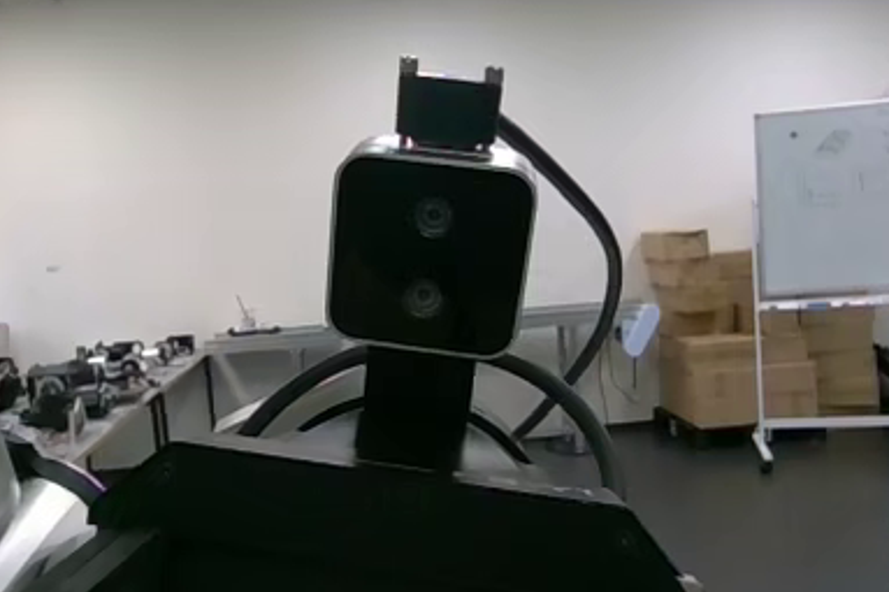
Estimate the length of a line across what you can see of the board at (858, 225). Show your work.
Physical size ~ 83.1 cm
Edges: (854, 106), (861, 294)
Apparent size = sqrt((861 - 854)**2 + (294 - 106)**2) = 188 px
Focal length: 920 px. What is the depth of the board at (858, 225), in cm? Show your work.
Depth = focal length * physical size / apparent size = 920 * 83.1 / 188 = 406.7 cm
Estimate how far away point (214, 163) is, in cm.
494.0
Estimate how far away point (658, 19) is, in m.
4.90
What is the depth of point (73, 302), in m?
4.95
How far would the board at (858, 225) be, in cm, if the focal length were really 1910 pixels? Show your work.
Depth = focal length * physical size / apparent size = 1910 * 83.1 / 188 = 844.3 cm
